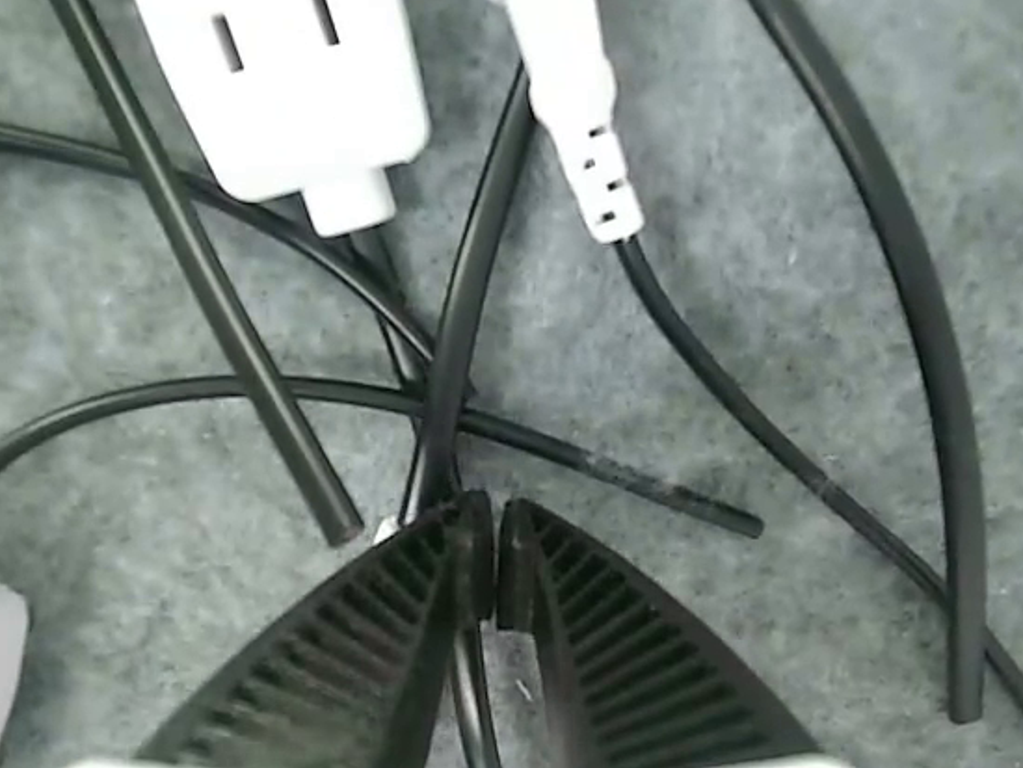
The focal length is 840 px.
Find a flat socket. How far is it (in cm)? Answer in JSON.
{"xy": [292, 62], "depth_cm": 10.2}
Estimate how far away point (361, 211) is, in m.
0.116
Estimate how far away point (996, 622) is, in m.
0.140
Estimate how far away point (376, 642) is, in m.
0.094
